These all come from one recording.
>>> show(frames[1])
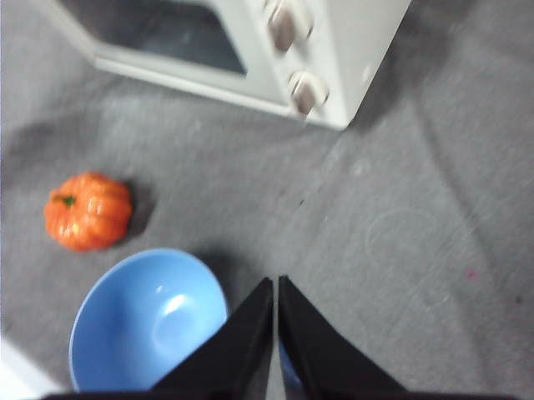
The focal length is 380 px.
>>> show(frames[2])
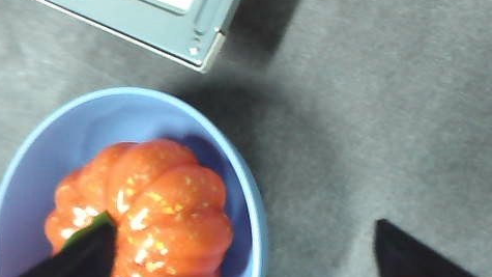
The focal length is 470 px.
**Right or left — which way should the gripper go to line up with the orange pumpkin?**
Left

